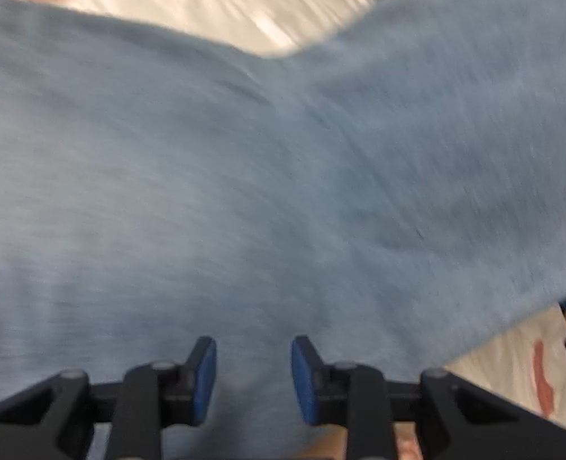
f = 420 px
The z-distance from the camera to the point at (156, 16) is 0.293 m.
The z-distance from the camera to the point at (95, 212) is 0.179 m.
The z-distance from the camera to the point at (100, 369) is 0.153 m.
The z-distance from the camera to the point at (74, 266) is 0.162 m.
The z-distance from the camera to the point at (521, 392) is 0.369 m.
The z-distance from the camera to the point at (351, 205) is 0.288 m.
